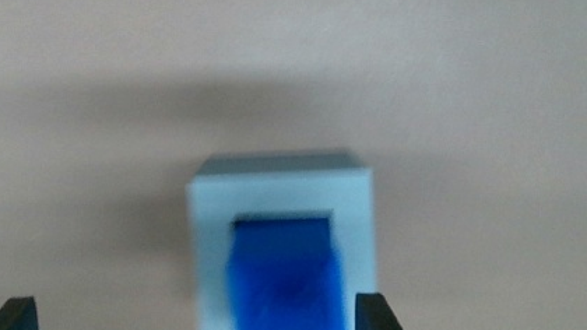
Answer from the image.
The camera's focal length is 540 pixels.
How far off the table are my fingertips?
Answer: The drop is 193 mm.
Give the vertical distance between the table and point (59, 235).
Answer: It's 0 mm up.
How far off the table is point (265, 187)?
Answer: It's 72 mm up.
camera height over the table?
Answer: The camera is at 344 mm.
